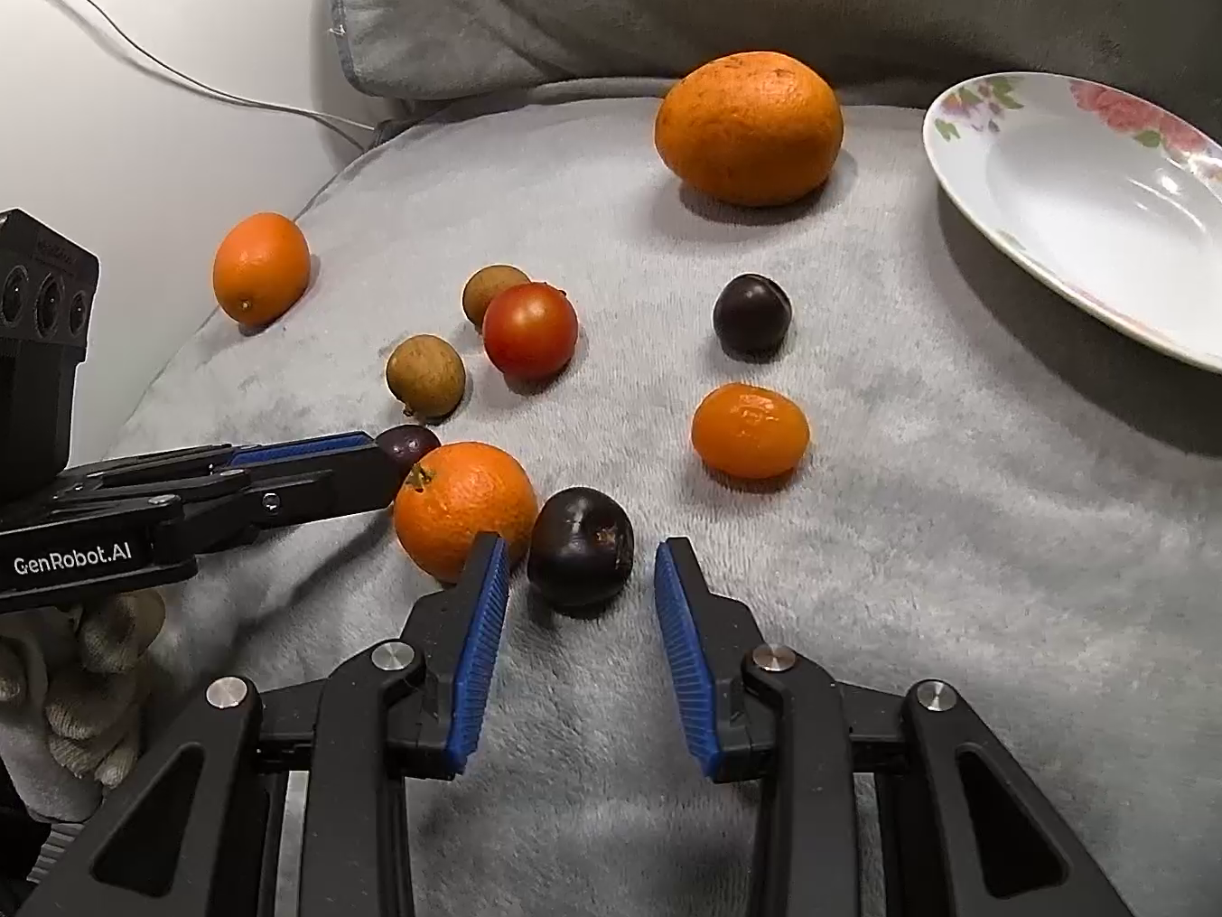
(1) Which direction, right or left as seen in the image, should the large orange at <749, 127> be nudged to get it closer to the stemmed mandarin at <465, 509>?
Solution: Left.
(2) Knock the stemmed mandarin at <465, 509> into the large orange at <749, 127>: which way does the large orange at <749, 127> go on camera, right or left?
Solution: Right.
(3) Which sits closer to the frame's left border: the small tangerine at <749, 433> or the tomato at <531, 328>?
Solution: The tomato.
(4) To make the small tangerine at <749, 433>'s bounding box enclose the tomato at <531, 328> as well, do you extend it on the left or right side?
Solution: Left.
